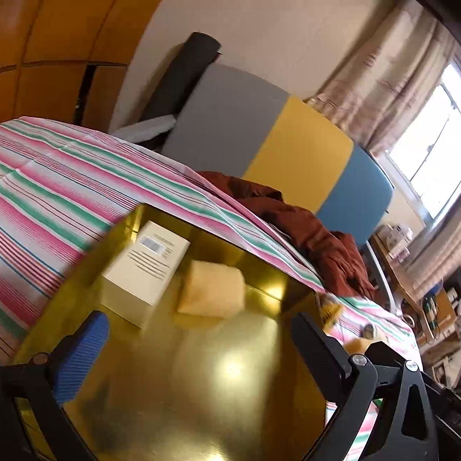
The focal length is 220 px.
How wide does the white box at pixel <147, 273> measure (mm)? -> 55 mm.
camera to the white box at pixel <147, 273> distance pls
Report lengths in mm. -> 195 mm.
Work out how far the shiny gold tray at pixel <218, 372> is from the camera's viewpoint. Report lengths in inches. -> 8.2 in.
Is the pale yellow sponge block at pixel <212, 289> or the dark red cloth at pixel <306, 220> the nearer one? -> The pale yellow sponge block.
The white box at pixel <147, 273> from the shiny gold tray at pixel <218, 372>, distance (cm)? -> 13.0 cm.
